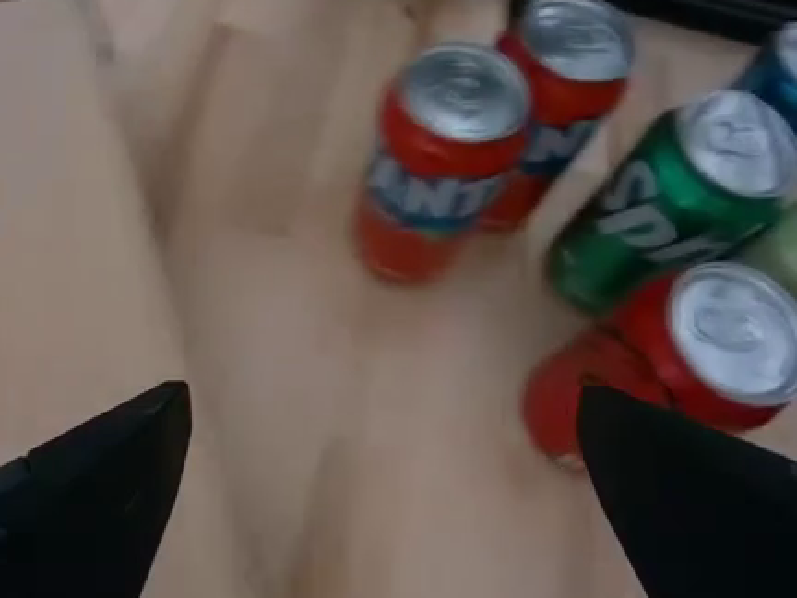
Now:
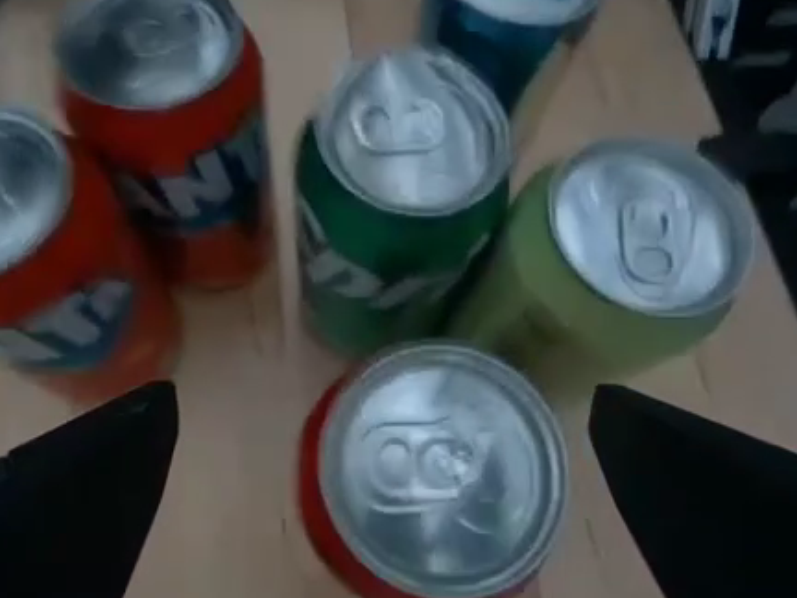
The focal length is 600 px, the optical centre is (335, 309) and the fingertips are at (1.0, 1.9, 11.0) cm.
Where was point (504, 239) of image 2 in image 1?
[773, 230]
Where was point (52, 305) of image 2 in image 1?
[464, 179]
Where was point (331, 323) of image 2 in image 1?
[586, 269]
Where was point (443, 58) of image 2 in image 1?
[768, 106]
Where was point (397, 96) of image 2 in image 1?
[738, 119]
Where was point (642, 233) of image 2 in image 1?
out of view
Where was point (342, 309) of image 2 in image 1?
[611, 257]
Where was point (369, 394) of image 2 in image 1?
[694, 284]
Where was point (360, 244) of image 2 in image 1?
[678, 205]
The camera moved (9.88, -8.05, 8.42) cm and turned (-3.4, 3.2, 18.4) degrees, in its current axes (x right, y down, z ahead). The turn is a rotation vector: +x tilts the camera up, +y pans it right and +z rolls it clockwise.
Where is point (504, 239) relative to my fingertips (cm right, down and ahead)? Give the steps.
In image 1: (773, 230)
Lens distortion: small
Corrected for the turn = (773, 230) rotated by (3.4, -3.2, -18.4) degrees = (679, 71)
Parallax in x = 679 - 504 = 175 px
Pixels from centre = 679 - 335 = 344 px
Depth = (focal length · move right - pixels from centre · move ahead) / parallax = (600 · 9.88 - 344 · 8.42) / 175 = (5928 - 2896.48) / 175 = 3031.52 / 175 = 17.3 cm
Right of the camera = (x - centre x) · depth / focal length = (504 - 335) · 17.3 / 600 = 4.9 cm
Down from the camera = (y - centre y) · depth / focal length = (239 - 309) · 17.3 / 600 = -2.0 cm
From the fingertips = (right, down, depth) - fingertips = (4.9, -2.0, 17.3) - (1.0, 1.9, 11.0) = (3.9, -3.9, 6.3) cm
Is that point where the fingertips would close? no
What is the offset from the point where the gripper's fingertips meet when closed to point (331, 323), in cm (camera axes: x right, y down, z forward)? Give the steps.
In image 1: (586, 269)
Lens distortion: small
Corrected for the turn = (586, 269) rotated by (3.4, -3.2, -18.4) degrees = (520, 164)
Parallax in x = 520 - 331 = 189 px
Pixels from centre = 520 - 335 = 185 px
Depth = (focal length · move right - pixels from centre · move ahead) / parallax = (600 · 9.88 - 185 · 8.42) / 189 = (5928 - 1557.7) / 189 = 4370.3 / 189 = 23.1 cm
Right of the camera = (x - centre x) · depth / focal length = (331 - 335) · 23.1 / 600 = -0.2 cm
Down from the camera = (y - centre y) · depth / focal length = (323 - 309) · 23.1 / 600 = 0.5 cm
From the fingertips = (right, down, depth) - fingertips = (-0.2, 0.5, 23.1) - (1.0, 1.9, 11.0) = (-1.2, -1.4, 12.1) cm
Is that point where the fingertips would close? no
